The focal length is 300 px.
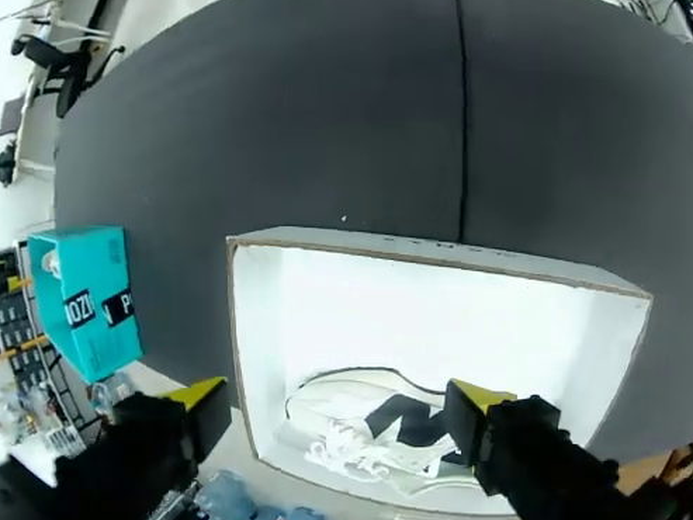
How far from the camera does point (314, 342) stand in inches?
14.18

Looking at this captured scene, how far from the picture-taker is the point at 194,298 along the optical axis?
41.7 cm

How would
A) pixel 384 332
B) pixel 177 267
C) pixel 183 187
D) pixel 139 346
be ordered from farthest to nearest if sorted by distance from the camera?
pixel 139 346
pixel 177 267
pixel 183 187
pixel 384 332

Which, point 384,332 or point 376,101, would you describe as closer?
point 376,101

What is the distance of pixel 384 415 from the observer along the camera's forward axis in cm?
28.4

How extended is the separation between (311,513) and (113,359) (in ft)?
6.730

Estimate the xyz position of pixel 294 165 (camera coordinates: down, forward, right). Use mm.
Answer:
(-110, 328, -59)

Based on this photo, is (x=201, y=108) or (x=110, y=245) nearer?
(x=201, y=108)

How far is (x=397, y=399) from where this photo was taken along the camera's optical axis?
29.4cm

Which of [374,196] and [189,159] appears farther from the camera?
[189,159]

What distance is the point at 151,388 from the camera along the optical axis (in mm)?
1895

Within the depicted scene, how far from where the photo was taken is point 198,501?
4.913 feet

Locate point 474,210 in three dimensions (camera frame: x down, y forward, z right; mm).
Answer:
(-51, 276, 128)

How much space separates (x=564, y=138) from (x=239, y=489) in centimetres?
269.7

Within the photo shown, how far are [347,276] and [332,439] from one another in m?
0.184

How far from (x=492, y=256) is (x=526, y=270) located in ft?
0.150

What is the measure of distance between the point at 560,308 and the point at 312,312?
29.0 centimetres

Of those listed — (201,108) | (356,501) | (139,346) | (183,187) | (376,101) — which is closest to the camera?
(376,101)

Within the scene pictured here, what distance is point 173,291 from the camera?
43.3 centimetres

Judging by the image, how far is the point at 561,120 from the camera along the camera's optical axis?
0.225 m

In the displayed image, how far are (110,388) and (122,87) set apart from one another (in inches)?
103.92

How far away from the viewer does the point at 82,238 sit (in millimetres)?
370

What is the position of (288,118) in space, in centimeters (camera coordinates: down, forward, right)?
(-16.9, 32.0, -6.6)
